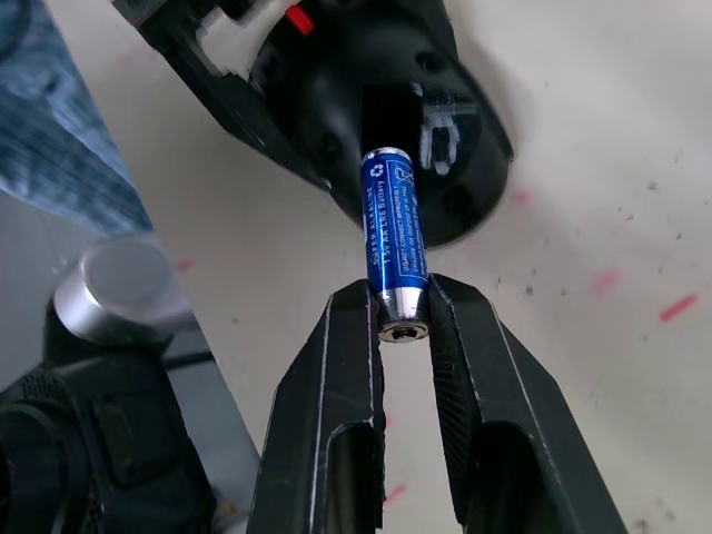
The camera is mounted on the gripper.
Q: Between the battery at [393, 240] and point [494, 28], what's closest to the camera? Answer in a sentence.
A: Of the battery at [393, 240] and point [494, 28], the shallower in depth is the battery at [393, 240].
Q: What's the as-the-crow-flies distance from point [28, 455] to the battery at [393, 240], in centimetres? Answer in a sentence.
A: A straight line from point [28, 455] to the battery at [393, 240] would be 27.7 cm long.
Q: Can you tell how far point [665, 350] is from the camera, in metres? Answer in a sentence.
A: Measured from the camera, point [665, 350] is 0.127 m away.
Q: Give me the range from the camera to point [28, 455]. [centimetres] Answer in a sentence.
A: Point [28, 455] sits 25.3 cm from the camera.
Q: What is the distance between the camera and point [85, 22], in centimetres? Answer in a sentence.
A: The z-distance from the camera to point [85, 22] is 23.8 cm.
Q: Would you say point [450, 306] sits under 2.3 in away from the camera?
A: No.
